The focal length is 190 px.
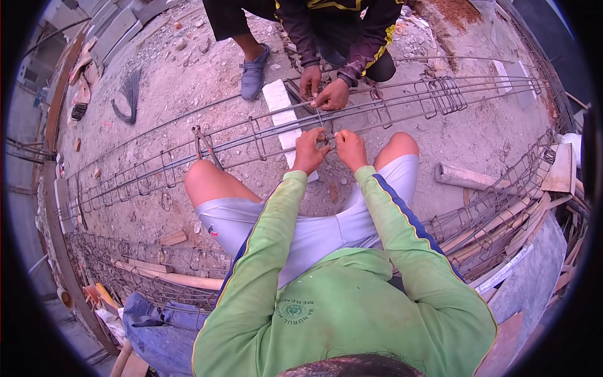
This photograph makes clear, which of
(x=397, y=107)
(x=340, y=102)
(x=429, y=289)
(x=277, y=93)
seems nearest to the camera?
(x=429, y=289)

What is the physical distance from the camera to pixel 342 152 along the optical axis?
1.617ft

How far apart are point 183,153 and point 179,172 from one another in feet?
0.33

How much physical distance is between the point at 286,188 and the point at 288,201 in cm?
3.1

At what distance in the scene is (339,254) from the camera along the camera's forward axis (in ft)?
1.35

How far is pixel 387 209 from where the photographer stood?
37.9 centimetres

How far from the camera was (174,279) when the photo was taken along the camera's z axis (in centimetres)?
67.9

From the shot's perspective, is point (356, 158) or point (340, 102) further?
point (340, 102)

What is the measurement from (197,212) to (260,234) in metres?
0.20

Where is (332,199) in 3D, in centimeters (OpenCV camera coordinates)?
(12.4, 16.3, 75.3)

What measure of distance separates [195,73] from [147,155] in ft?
1.74

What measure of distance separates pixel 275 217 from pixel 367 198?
0.22m

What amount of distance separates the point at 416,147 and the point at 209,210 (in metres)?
0.60

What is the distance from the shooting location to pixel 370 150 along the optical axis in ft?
2.51

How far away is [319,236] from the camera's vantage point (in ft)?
1.48

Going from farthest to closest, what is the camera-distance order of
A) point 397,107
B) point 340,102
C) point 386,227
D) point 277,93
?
point 397,107, point 277,93, point 340,102, point 386,227

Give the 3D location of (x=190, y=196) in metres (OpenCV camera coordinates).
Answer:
(-0.277, 0.095, 0.417)

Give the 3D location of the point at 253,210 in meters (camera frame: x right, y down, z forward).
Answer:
(-0.112, 0.120, 0.426)

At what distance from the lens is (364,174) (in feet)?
1.45

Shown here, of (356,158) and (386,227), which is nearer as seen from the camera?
(386,227)

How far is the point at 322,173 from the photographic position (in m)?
0.75

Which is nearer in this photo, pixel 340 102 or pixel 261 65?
pixel 340 102

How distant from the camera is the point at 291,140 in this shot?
1.957 feet
